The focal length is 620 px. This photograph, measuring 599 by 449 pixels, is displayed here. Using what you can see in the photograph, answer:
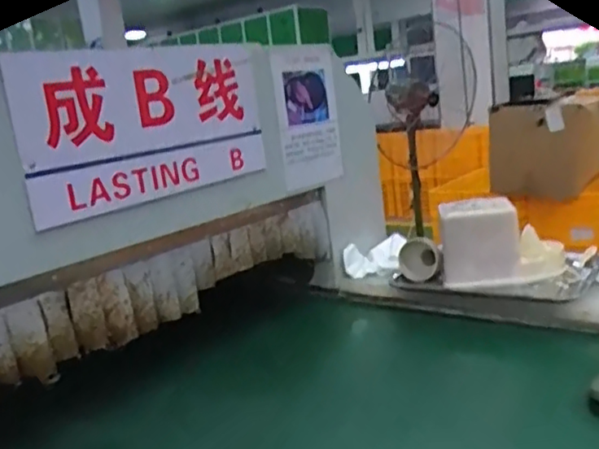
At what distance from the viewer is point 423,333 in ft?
4.292

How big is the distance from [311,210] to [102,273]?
480mm

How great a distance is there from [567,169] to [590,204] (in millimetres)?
176

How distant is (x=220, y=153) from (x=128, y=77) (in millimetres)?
224

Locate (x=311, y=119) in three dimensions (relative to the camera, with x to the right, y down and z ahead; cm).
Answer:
(2.3, -20.7, 123.2)

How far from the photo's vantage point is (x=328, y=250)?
1.360 meters

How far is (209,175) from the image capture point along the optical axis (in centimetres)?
104.7

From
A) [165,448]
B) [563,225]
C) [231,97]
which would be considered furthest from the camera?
[563,225]

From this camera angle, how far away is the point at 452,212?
1.179 metres

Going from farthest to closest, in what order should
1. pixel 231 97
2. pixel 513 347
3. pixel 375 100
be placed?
pixel 375 100
pixel 513 347
pixel 231 97

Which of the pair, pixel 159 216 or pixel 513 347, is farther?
pixel 513 347

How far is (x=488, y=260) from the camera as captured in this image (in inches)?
46.78

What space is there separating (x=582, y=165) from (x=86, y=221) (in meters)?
1.742

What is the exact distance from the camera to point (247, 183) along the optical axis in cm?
111.9

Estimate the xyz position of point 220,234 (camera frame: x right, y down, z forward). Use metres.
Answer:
(-0.142, 0.018, 1.112)

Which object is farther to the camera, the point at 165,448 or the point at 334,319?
the point at 334,319

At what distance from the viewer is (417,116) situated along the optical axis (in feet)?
8.301

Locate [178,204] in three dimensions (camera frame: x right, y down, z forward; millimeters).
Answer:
(-200, -33, 1032)

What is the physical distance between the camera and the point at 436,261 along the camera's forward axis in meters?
1.284

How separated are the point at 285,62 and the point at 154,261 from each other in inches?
17.02

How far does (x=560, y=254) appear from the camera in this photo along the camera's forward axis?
119.6 cm

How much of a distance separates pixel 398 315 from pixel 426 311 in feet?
0.263

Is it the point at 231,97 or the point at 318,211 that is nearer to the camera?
the point at 231,97
